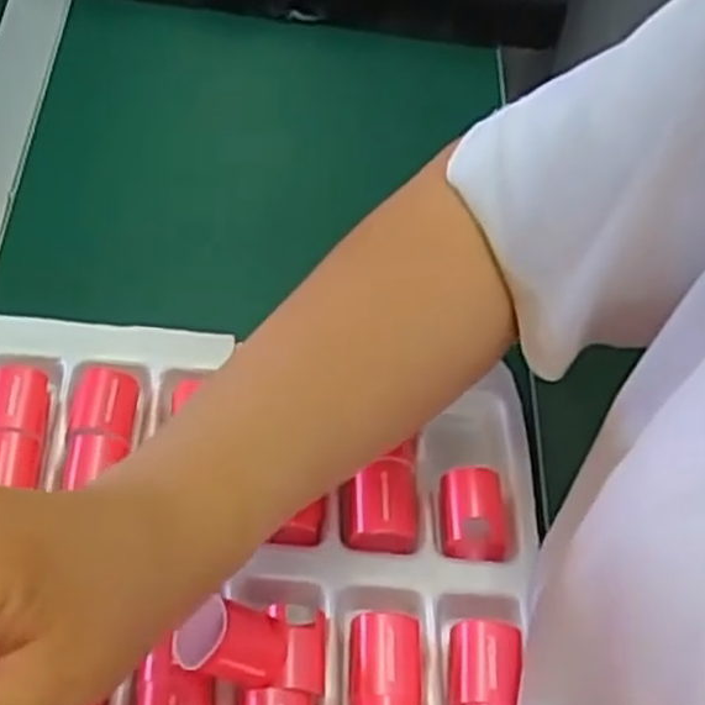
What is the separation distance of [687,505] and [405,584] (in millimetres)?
180

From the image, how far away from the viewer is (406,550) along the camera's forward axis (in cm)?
42.5

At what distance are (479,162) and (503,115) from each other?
0.02 metres

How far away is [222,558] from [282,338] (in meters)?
0.11

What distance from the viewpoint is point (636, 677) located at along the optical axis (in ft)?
0.87

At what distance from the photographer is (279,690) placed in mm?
367

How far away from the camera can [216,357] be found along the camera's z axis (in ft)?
1.55

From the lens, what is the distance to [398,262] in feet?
1.28

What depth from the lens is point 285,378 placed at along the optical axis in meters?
0.35

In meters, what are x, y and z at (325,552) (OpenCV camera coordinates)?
(-0.013, 0.091, 0.419)

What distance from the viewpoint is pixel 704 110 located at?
1.001ft

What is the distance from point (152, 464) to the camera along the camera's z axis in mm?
296

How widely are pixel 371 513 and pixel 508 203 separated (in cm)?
14.5

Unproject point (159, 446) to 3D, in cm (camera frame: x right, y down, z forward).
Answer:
(-6.5, 3.2, 30.7)

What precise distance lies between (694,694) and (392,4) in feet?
1.73

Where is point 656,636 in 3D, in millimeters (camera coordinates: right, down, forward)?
(81, 77, 261)

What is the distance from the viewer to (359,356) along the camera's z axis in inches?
14.39

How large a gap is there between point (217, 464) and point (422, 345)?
0.11 m
